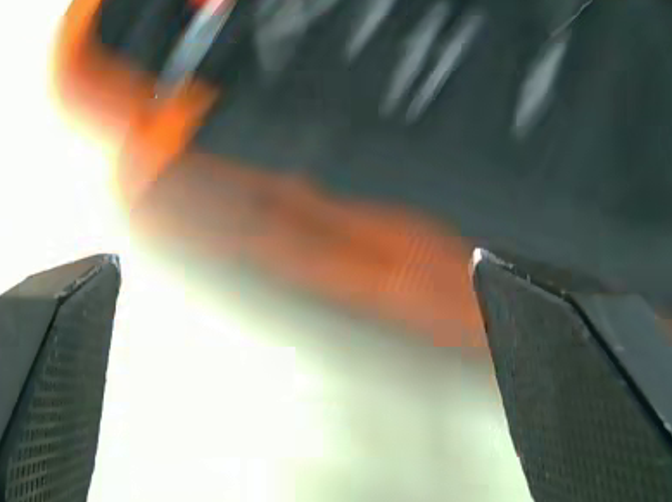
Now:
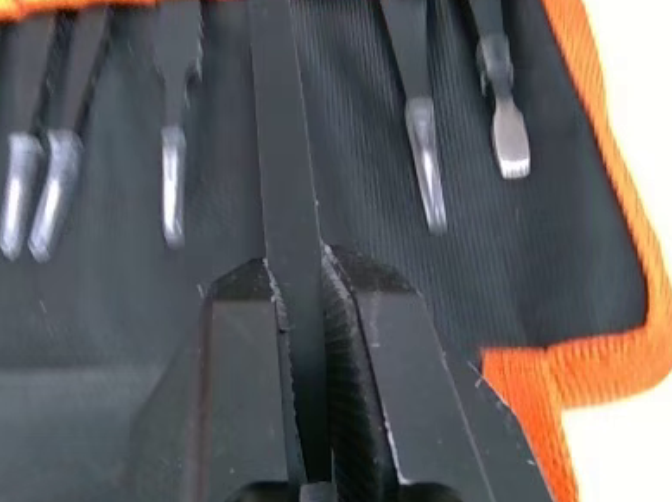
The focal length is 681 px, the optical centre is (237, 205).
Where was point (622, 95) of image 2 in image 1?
out of view
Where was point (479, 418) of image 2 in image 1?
on the gripper
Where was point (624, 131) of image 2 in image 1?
out of view
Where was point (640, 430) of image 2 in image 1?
out of view
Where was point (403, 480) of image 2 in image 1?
on the gripper
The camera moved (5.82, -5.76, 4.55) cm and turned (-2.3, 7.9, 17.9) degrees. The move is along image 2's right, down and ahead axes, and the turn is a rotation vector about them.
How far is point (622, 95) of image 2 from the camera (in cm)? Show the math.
Same point in image 1: out of view, so can't triangulate
Depth ≈ 12.2 cm
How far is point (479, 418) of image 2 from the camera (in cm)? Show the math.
Same point in image 1: it moves with the camera, so can't triangulate
Depth ≈ 6.2 cm
